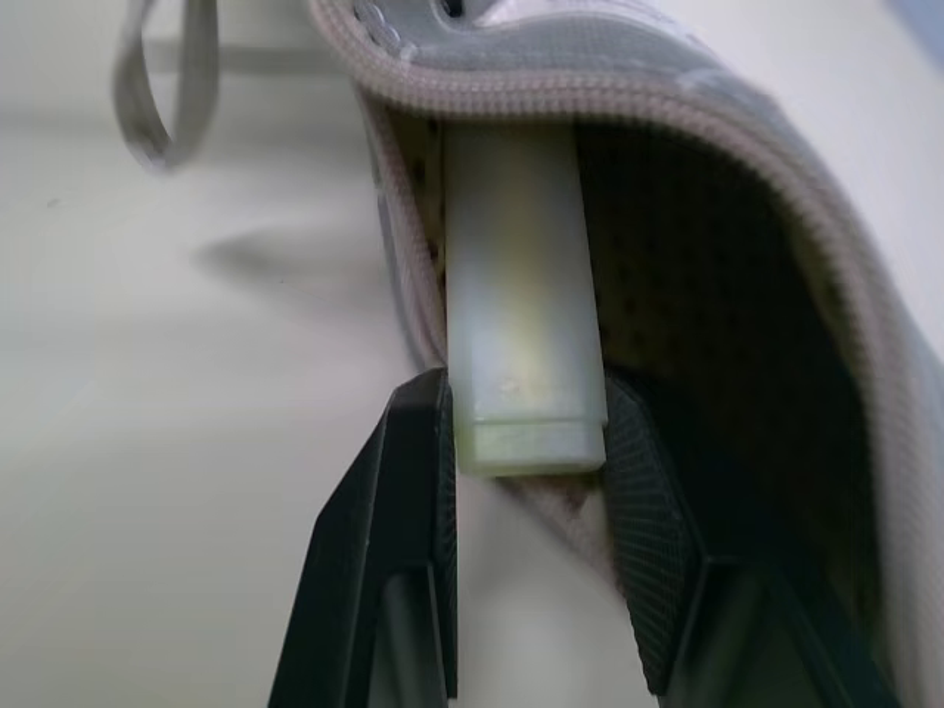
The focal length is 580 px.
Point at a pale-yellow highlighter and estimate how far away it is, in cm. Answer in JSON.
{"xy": [522, 280], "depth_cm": 8.8}
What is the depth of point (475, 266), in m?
0.091
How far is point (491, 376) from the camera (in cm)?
8.5
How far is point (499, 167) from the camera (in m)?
0.093
